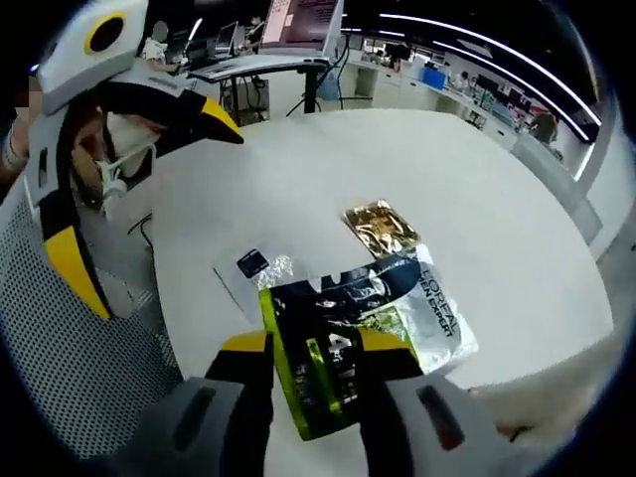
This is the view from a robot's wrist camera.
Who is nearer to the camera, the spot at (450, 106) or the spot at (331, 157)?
The spot at (331, 157).
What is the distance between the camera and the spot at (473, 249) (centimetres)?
19.5cm.
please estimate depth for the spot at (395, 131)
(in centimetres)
38.5cm.
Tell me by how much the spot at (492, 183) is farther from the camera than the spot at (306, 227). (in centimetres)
11.5cm.
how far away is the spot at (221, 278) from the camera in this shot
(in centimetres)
15.8cm.
